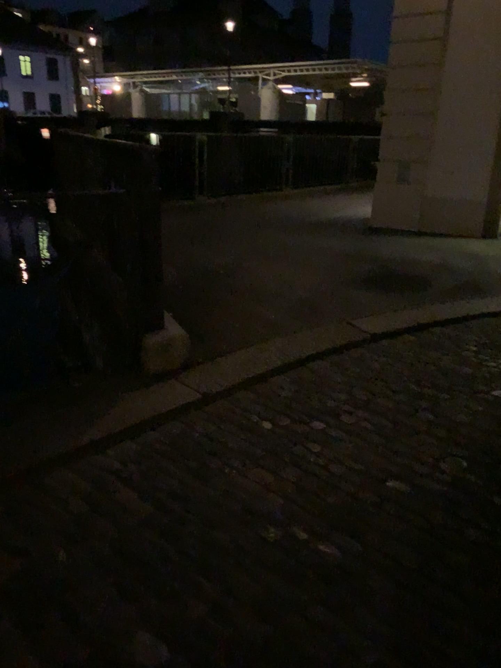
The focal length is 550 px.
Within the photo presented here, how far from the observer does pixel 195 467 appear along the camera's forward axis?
92.3 inches

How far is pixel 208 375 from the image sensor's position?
313cm

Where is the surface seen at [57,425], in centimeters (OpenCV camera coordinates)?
(-90, 46, 257)

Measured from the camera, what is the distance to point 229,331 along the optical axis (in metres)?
3.73

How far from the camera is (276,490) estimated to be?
7.13 feet

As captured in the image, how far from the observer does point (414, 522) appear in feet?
6.49

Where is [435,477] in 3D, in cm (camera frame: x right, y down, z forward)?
(76, 61, 224)

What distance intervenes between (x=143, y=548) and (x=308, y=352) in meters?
1.90

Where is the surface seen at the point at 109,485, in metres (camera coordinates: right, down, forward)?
(-0.56, 0.64, 2.21)

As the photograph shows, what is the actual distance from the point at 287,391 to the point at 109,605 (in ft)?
5.25

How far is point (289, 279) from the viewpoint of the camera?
4863 millimetres

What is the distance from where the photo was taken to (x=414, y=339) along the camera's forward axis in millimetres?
3715

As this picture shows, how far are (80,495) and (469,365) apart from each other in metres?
2.31

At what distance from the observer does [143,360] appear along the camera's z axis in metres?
3.07

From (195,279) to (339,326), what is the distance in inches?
56.5

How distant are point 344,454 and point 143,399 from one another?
1060 millimetres

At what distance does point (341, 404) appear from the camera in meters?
2.88
